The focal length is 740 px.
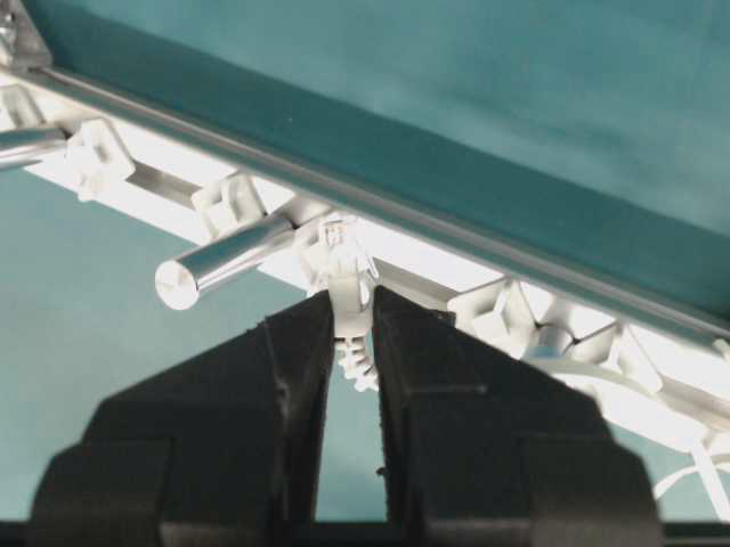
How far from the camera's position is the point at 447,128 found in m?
0.220

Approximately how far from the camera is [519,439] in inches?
3.12

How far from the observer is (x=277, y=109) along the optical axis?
23.9cm

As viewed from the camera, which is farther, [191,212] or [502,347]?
[191,212]

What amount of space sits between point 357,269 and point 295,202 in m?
0.060

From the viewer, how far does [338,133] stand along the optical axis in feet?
0.767

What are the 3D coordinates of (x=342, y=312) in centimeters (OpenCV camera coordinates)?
(-0.4, 0.6, 15.9)

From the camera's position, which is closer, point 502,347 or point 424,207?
point 502,347

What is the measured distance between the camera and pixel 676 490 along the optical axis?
221 mm

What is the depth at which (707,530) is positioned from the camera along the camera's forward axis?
0.080m

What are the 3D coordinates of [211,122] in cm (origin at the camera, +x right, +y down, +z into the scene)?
(-5.0, -5.4, 24.9)

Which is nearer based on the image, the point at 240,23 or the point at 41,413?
the point at 240,23

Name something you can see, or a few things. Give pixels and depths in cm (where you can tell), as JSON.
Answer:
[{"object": "cable", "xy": [341, 280]}, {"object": "grey post", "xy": [216, 263], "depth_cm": 17.8}]

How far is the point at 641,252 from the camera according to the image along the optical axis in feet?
0.682

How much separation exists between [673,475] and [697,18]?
4.95 inches

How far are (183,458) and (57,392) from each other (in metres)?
0.267

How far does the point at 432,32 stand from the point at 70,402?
0.215 meters

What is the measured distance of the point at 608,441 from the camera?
0.257 feet
